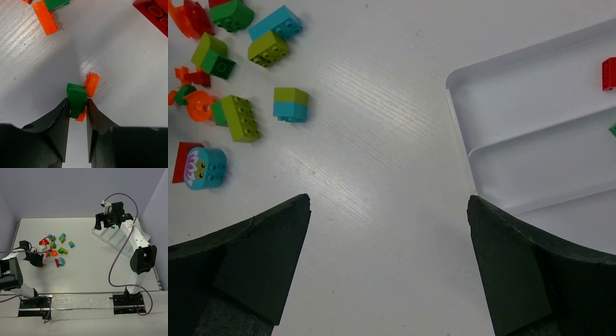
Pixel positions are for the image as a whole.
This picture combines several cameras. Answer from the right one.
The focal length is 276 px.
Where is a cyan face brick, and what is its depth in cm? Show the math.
Pixel: (204, 168)
Opposite edges: (204, 188), (207, 148)
Span in the image = √((207 − 204)² + (188 − 148)²) = 40 px
True span ≈ 5.8 cm
Distance from the camera = focal length × true span ÷ span in the image = 276 × 5.8 ÷ 40 = 40.0 cm
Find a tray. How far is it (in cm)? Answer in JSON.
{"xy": [532, 90], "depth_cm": 31.9}
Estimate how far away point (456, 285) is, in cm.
34.5
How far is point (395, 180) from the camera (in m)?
0.36
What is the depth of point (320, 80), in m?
0.38
